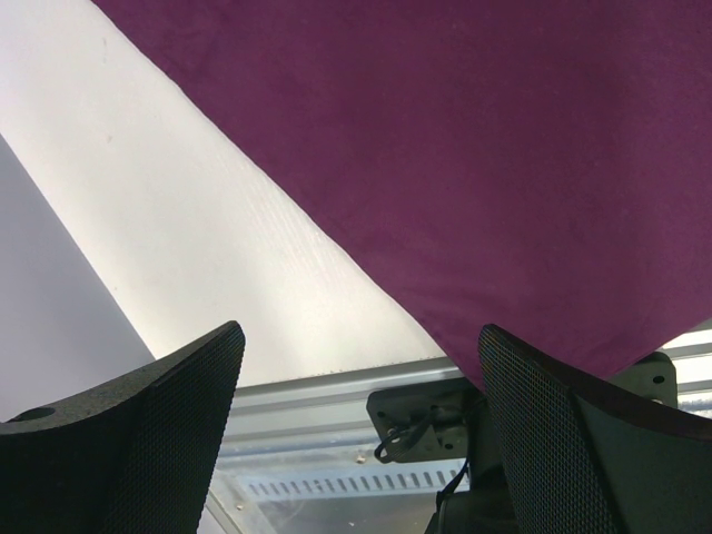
In camera coordinates, the spot at pixel <323, 207> has a depth of 252 mm.
The distance between the lens and the spot at pixel <468, 164> is 226 mm.
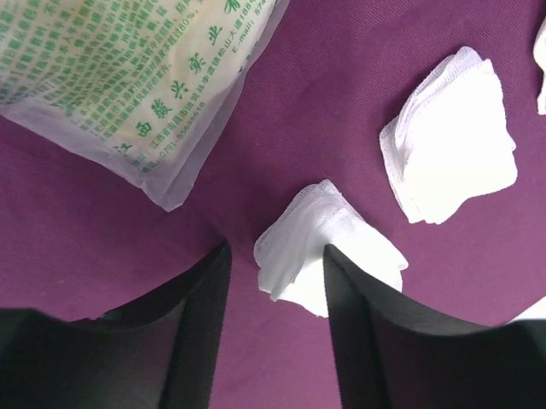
In camera coordinates, the spot at pixel <397, 357> has a depth of 60 mm.
The distance between the lens and the spot at pixel <443, 322> is 68 mm.
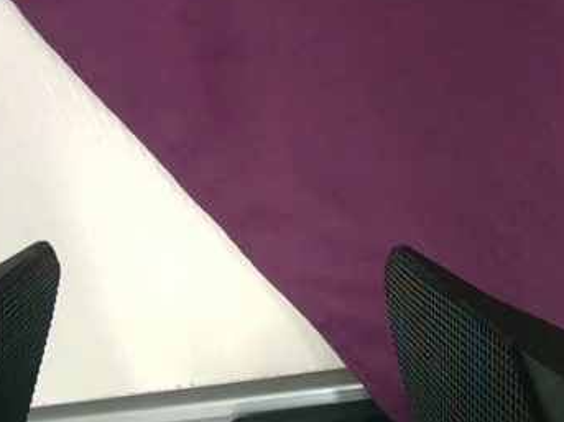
In camera coordinates, the spot at pixel <250, 74> has a depth of 259 mm.
The distance between the lens and the spot at pixel <489, 105> is 255 mm.
